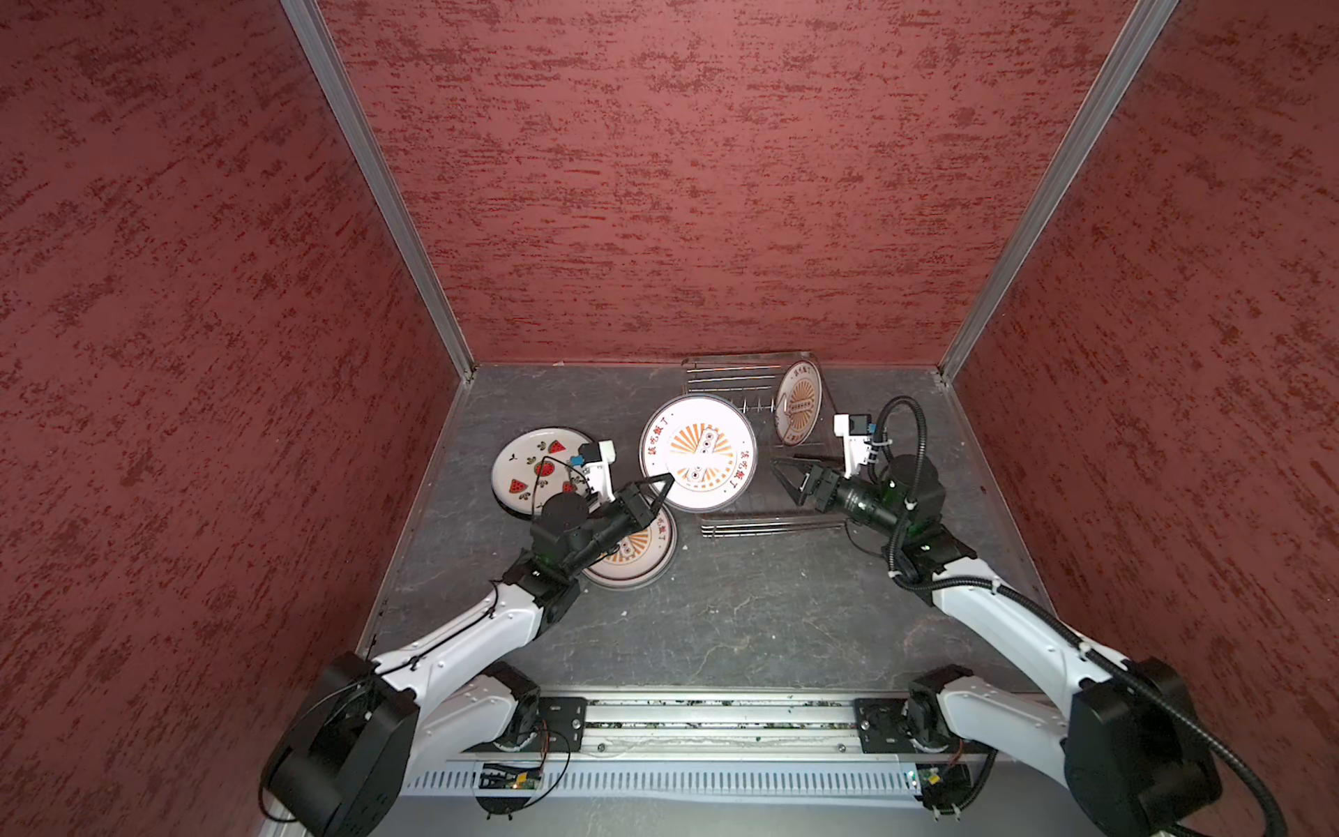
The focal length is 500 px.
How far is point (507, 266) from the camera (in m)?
1.062
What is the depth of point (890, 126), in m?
0.849
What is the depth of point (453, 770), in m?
0.723
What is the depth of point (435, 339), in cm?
115.5
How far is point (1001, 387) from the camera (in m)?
1.095
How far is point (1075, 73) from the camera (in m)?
0.804
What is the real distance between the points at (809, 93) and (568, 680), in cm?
100.8
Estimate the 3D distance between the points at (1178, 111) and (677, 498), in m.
0.892
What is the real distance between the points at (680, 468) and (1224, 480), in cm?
70.3
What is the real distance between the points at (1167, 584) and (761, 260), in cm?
82.9
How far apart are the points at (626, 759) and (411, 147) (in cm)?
105.2
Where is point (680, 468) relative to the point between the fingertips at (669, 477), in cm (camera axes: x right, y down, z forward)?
1.6, -1.4, 0.1
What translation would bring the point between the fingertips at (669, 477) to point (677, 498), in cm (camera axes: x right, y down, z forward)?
1.2, 3.1, -1.1
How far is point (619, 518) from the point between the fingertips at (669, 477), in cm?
11.4
